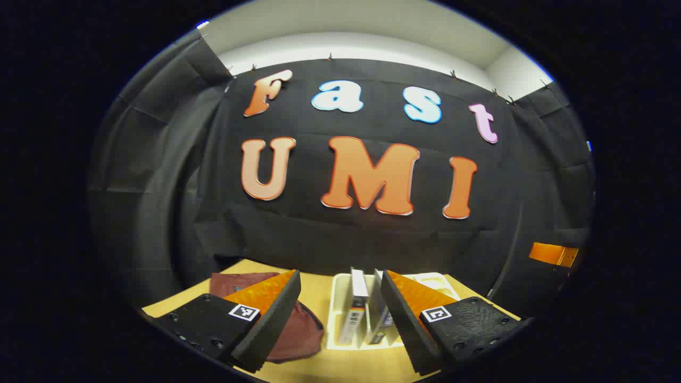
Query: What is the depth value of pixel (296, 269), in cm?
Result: 72.0 centimetres.
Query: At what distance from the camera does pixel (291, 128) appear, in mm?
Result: 673 millimetres.
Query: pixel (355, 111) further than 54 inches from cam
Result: No.
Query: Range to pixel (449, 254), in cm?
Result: 66.1 centimetres.
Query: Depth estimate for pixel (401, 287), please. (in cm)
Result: 10.6 centimetres.
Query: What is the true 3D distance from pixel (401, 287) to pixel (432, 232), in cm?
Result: 66.2 centimetres.
